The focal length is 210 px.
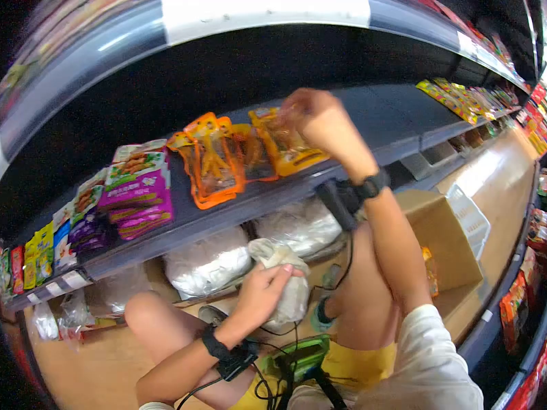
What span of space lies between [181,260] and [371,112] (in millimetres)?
671

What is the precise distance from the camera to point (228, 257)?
50.0cm

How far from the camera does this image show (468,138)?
88.7 cm

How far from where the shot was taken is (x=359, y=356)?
0.944 feet

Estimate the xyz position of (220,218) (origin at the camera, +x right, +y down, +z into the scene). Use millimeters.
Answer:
(-101, 25, 391)

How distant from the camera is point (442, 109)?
514 mm

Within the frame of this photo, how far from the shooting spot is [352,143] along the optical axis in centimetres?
22.7

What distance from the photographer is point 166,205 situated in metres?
0.32

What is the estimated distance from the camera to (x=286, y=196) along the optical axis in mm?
395

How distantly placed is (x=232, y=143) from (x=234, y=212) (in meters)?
0.14

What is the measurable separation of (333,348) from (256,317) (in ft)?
0.76

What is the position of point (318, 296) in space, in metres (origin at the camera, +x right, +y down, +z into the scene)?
(0.147, 0.313, 0.658)

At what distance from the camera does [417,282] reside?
23.2 centimetres

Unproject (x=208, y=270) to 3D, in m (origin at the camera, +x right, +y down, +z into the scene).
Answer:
(-0.169, 0.167, 0.502)

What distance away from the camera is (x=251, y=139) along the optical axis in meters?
0.41

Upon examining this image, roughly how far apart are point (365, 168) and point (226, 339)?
0.29m

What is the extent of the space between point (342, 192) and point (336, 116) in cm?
9.2
